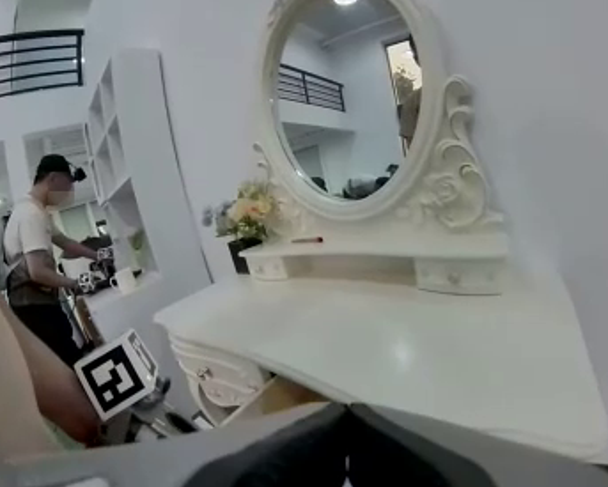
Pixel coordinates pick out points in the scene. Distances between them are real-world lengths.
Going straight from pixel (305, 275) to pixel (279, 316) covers 23.8 centimetres.
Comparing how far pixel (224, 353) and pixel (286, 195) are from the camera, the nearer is pixel (224, 353).
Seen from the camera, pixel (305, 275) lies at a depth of 81.0 centimetres.
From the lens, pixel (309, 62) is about 72.0 centimetres away.
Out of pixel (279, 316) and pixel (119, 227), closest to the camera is pixel (279, 316).
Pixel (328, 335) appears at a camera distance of 46.4 centimetres.
